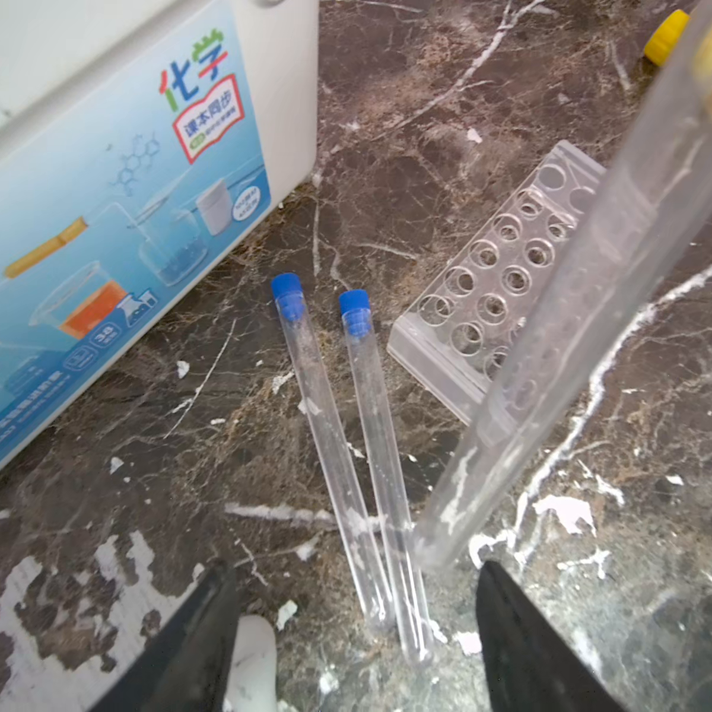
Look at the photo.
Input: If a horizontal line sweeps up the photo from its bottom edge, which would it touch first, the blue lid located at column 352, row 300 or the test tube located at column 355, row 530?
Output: The test tube.
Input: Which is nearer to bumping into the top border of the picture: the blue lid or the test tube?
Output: The blue lid.
